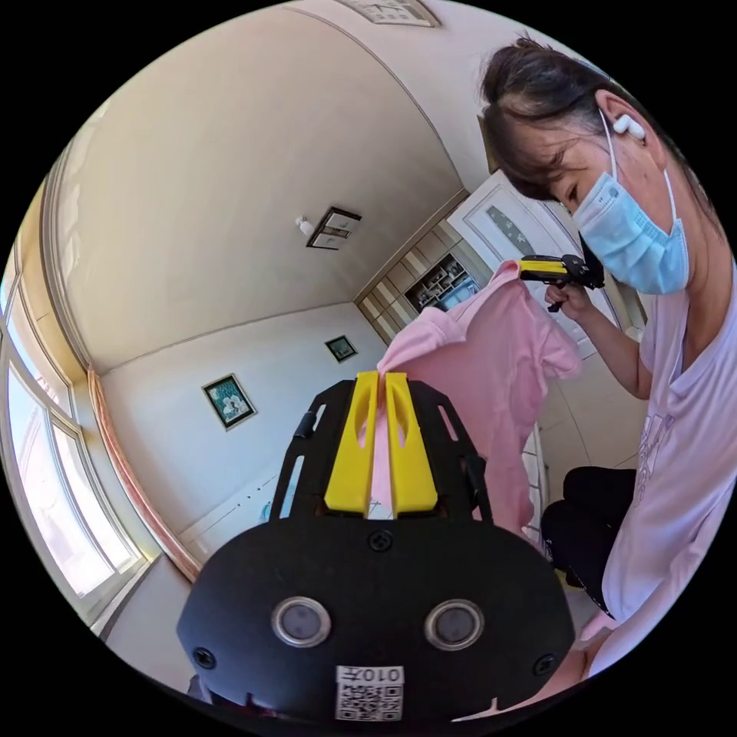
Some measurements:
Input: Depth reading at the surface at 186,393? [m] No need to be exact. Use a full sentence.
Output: The camera depth at the surface at 186,393 is 1.8 m.
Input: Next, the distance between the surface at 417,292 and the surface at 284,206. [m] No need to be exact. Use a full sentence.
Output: distance from the surface at 417,292 to the surface at 284,206 is roughly 3.0 m
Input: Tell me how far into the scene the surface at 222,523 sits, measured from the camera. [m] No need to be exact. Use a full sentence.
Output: Relative to the camera, the surface at 222,523 sits at a depth of 1.5 m.
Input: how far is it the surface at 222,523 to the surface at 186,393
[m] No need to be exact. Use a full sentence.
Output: The distance of the surface at 222,523 from the surface at 186,393 is about 1.4 m.
